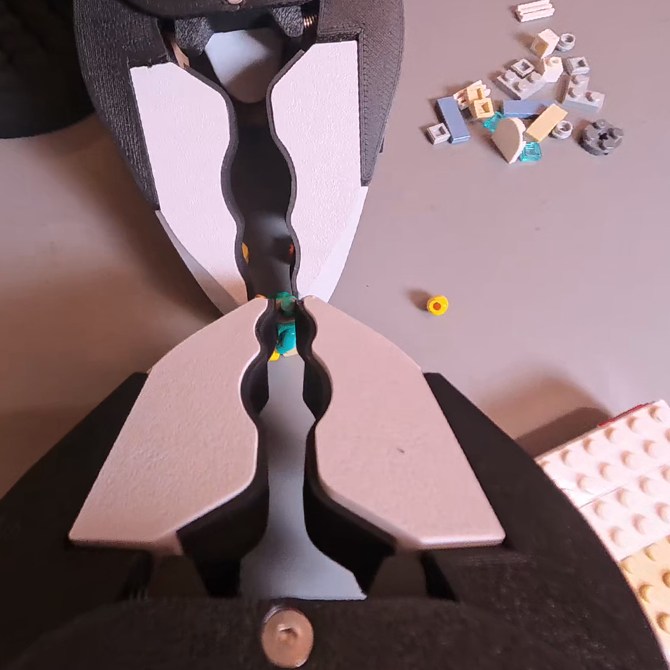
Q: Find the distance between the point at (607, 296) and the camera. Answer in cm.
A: 18.7
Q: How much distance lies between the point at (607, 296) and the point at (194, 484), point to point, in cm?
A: 17.9
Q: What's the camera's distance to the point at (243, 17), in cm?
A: 12.3
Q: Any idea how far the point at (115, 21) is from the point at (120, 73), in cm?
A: 1.3
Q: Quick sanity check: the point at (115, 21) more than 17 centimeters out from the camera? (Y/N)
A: N
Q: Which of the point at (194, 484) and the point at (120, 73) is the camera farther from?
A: point at (120, 73)
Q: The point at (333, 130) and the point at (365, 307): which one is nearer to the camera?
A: point at (333, 130)
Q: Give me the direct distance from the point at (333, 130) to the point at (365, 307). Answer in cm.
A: 7.0
